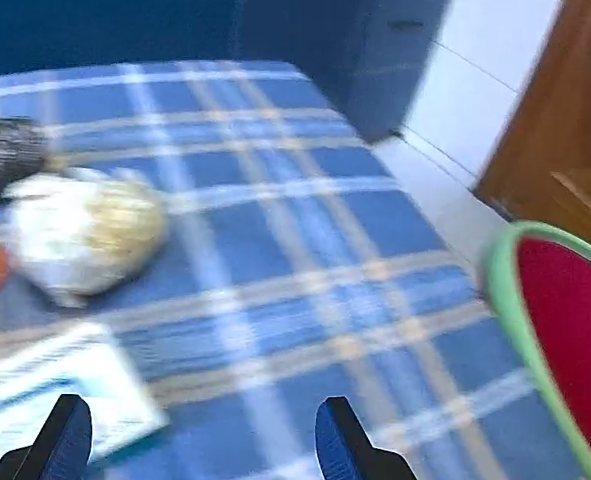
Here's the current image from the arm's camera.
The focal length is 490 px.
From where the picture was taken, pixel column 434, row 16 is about 121.6 cm away.
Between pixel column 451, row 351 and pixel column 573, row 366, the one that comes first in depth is pixel column 451, row 351.
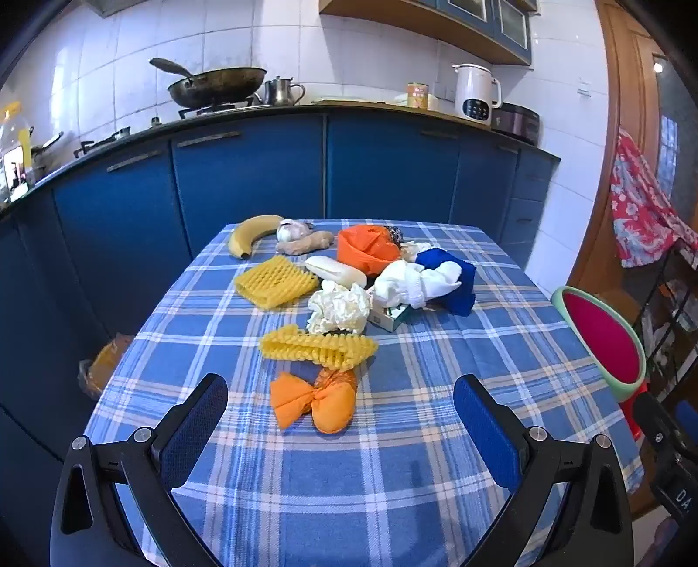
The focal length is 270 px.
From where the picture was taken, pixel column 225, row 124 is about 48.2 cm away.
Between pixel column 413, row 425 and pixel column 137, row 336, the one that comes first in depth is pixel column 413, row 425.
